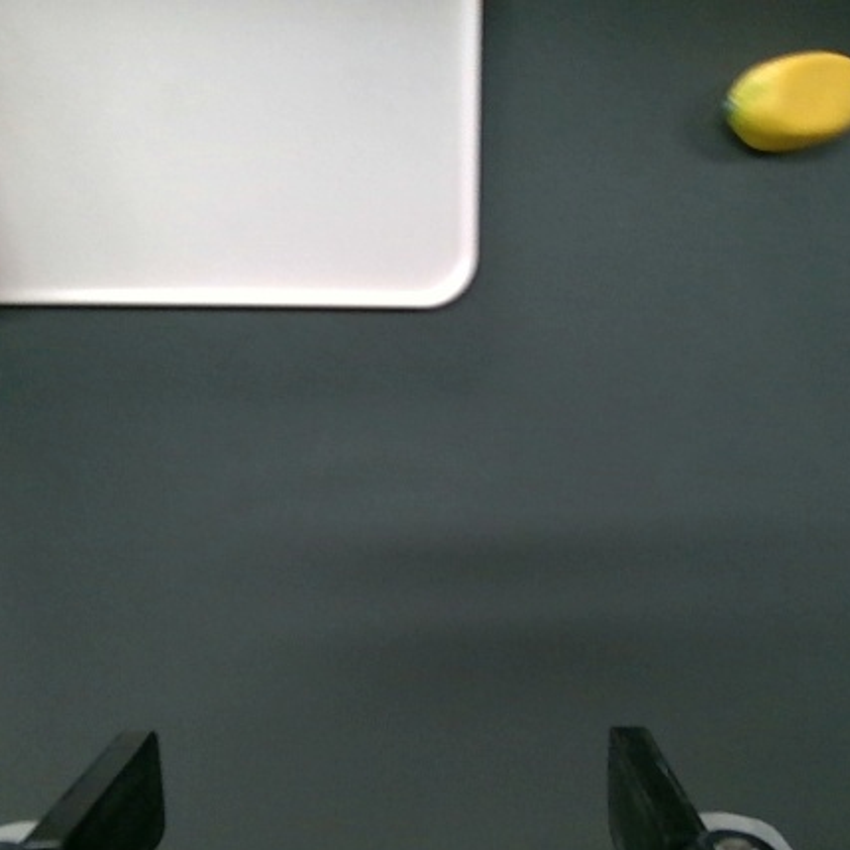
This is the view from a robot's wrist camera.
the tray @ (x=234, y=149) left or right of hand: left
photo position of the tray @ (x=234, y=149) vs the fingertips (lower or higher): higher
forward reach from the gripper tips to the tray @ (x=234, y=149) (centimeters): 33.7
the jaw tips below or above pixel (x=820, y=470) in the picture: below
